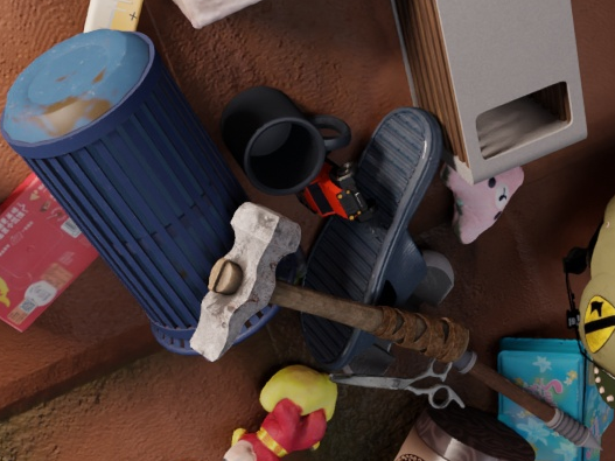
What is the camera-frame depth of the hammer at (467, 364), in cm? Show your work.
Edges: (336, 378), (598, 449)
Physical span parallel to the image plane: about 28.4 cm
Span in pixels = sqrt((598 - 336)^2 + (449 - 378)^2) = 271 px
Focal length: about 1070 px
Depth = focal length * physical span / span in pixels = 1070 * 28.4 / 271 = 112.1 cm
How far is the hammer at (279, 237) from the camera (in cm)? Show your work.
Edges: (217, 261), (461, 359)
Physical span parallel to the image plane: about 22.5 cm
Span in pixels = sqrt((461 - 217)^2 + (359 - 261)^2) = 263 px
Depth = focal length * physical span / span in pixels = 1070 * 22.5 / 263 = 91.5 cm
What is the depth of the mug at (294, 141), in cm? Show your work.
Edges: (235, 96), (317, 176)
Physical span parallel to the image plane: about 9.9 cm
Span in pixels = sqrt((317 - 235)^2 + (176 - 96)^2) = 115 px
Depth = focal length * physical span / span in pixels = 1070 * 9.9 / 115 = 92.1 cm
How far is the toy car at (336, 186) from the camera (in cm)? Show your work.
Edges: (300, 201), (371, 202)
Physical span parallel to the image plane: about 6.3 cm
Span in pixels = sqrt((371 - 300)^2 + (202 - 201)^2) = 71 px
Depth = focal length * physical span / span in pixels = 1070 * 6.3 / 71 = 94.9 cm
